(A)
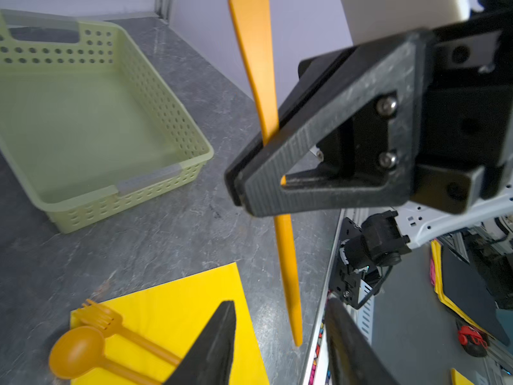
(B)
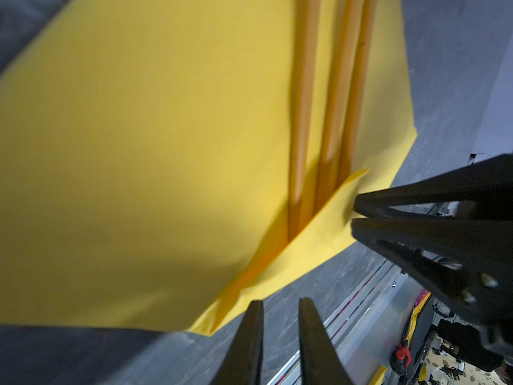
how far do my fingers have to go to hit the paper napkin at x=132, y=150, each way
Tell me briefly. Go 0.04 m to the left, 0.07 m up and 0.00 m back.
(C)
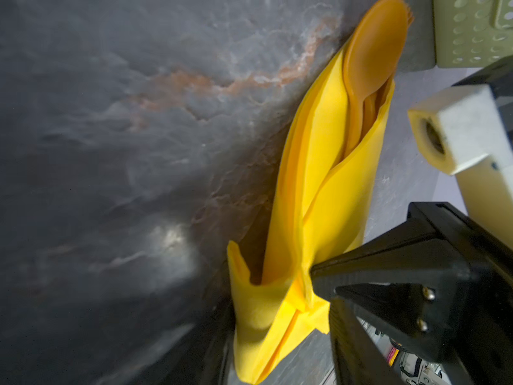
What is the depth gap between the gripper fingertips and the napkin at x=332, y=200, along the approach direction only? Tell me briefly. 0.05 m forward.
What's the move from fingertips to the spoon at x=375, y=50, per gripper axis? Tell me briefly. 0.06 m to the right, 0.10 m up and 0.08 m forward.
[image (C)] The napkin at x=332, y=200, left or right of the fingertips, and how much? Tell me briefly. I'd say 0.04 m to the right.
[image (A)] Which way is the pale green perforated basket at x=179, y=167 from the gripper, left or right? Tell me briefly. Left, that's it.
